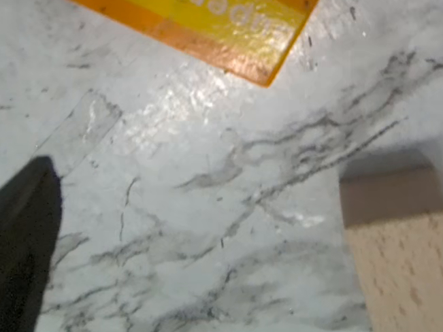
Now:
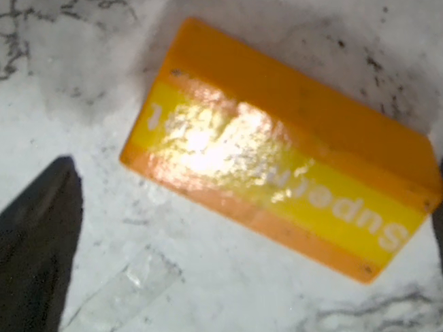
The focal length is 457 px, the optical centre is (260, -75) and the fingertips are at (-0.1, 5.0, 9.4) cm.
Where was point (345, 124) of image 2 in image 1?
out of view
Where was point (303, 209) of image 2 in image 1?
[204, 18]
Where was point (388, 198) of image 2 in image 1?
[274, 0]
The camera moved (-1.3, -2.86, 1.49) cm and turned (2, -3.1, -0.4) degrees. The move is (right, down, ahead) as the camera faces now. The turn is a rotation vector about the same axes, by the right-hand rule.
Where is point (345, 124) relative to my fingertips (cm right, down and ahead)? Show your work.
In image 1: out of view, so can't triangulate
Depth by eye: about 8.9 cm
Right of the camera: about 1.7 cm
Down from the camera: about 3.6 cm
Offset = (right, down, depth) - fingertips = (1.7, 3.6, 8.9) - (-0.1, 5.0, 9.4) = (1.8, -1.4, -0.5) cm
Between the fingers? maybe
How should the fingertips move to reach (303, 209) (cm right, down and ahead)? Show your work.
In image 1: (204, 18)
Lens distortion: small
Corrected for the turn = (204, 18) rotated by (-2, 3.1, 0.4) degrees = (228, 34)
Shift in y = 34 - 209 = -175 px
Pixels from centre = 34 - (-75) = 109 px
Depth = (focal length * move down - pixels from centre * move ahead) / shift = (457 * (-2.86) - 109 * 1.49) / (-175) = (-1307.02 - 162.41) / (-175) = -1469.43 / (-175) = 8.4 cm
Right of the camera: about 0.8 cm
Down from the camera: about 4.9 cm
Offset = (right, down, depth) - fingertips = (0.8, 4.9, 8.4) - (-0.1, 5.0, 9.4) = (0.9, -0.1, -1.0) cm
Between the fingers? yes
